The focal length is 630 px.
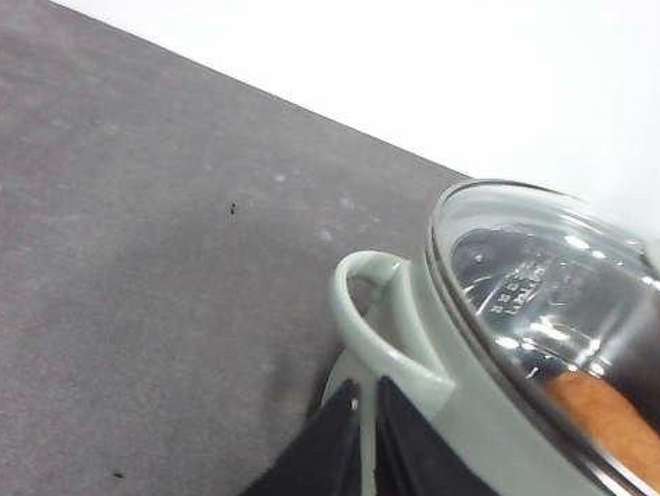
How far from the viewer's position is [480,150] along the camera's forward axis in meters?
0.765

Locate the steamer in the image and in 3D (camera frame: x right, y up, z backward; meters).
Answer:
[525, 467], at (0.060, -0.067, -0.189)

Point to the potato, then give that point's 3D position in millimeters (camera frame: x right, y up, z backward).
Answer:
(613, 431), at (120, -78, -261)

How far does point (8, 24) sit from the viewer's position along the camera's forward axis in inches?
24.56

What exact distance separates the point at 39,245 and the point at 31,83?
0.225 m

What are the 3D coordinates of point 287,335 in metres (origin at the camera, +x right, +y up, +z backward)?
(-0.027, -0.055, -0.399)

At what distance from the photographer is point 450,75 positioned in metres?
0.718

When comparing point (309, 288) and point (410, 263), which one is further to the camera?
point (309, 288)

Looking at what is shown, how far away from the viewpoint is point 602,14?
67.6cm

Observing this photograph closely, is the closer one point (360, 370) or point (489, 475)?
point (489, 475)

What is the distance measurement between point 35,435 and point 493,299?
0.236 meters

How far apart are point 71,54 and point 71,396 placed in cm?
42.9

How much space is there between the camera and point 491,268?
0.338m

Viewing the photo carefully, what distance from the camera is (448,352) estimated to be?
0.214m

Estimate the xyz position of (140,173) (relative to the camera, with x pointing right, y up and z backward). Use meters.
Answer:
(-0.143, 0.056, -0.490)

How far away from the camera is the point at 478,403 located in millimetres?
201

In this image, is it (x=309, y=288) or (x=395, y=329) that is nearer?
(x=395, y=329)

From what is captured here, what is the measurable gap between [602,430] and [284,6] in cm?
56.7

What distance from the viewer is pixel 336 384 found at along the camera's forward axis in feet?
1.007
